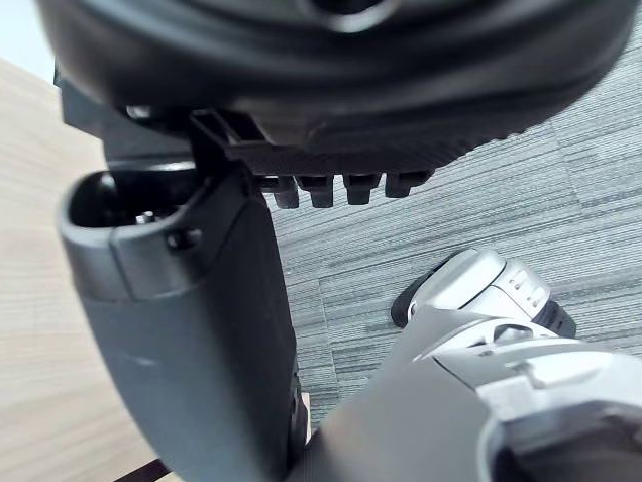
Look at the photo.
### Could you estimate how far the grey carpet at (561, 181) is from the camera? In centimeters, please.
52.1 cm

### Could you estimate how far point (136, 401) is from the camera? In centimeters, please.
6.1 cm

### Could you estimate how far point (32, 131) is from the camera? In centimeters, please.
34.1 cm

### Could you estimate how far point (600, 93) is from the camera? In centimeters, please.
52.0 cm

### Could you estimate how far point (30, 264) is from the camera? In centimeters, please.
30.7 cm

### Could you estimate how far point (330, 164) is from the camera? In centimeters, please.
7.4 cm

